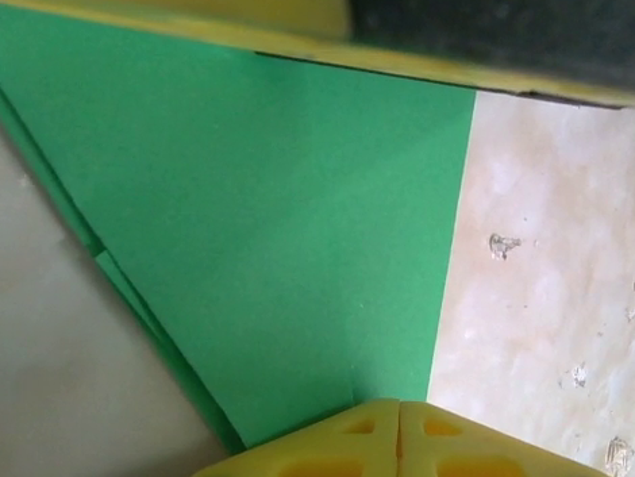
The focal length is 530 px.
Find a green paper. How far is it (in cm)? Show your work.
Position in the image: (265, 200)
Edges: (169, 363), (226, 49)
Span in pixels = √((226 - 169)² + (363 - 49)²) = 319 px
Physical span ≈ 4.4 cm
Depth = focal length × physical span / span in pixels = 530 × 4.4 / 319 = 7.3 cm
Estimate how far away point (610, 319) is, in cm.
16.5
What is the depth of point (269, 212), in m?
0.08
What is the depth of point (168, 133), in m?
0.07
